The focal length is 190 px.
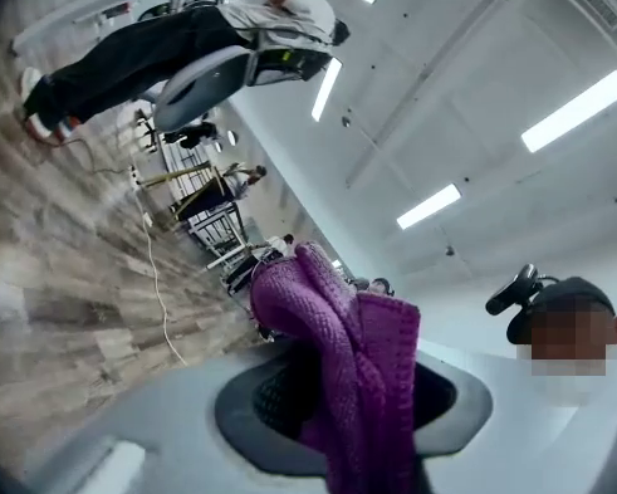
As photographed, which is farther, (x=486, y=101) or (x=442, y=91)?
(x=442, y=91)

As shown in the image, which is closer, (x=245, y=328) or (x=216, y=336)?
(x=216, y=336)

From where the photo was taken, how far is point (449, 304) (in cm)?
230.8

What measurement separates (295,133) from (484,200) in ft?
13.37

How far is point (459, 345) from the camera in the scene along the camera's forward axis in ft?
5.34

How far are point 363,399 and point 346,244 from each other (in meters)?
3.78

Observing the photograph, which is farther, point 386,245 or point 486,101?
point 386,245

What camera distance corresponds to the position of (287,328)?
0.09m

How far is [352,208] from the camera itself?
13.629 feet

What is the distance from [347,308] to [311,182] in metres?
4.22

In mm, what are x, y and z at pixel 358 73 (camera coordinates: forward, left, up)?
(2543, -728, 3047)

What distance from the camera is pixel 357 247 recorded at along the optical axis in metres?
3.84

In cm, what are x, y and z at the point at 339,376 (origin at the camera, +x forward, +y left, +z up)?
(7.1, -1.1, -5.5)

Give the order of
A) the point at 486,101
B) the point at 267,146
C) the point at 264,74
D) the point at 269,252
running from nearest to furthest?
the point at 264,74, the point at 486,101, the point at 269,252, the point at 267,146

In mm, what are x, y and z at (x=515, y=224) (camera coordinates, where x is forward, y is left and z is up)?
(1544, -2604, 283)

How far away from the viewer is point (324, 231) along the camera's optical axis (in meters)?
3.71

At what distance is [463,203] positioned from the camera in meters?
2.11

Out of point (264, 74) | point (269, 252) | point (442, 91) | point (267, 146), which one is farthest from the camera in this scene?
point (267, 146)

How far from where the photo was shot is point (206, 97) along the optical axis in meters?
0.65

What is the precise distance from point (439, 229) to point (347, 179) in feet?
7.48

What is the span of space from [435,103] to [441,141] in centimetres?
54.0

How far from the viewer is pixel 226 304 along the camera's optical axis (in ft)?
8.37

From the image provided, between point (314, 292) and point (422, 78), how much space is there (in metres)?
3.22
